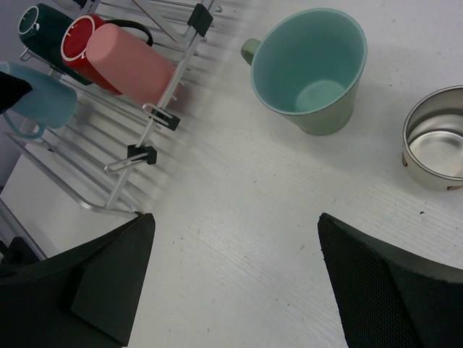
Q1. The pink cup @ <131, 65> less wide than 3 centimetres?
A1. No.

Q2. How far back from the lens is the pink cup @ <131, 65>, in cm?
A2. 34.1 centimetres.

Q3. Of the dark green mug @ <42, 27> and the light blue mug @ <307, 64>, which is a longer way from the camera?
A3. The dark green mug.

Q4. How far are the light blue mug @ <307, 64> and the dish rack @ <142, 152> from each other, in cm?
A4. 23.5 centimetres.

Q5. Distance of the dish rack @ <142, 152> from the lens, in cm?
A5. 37.8 centimetres.

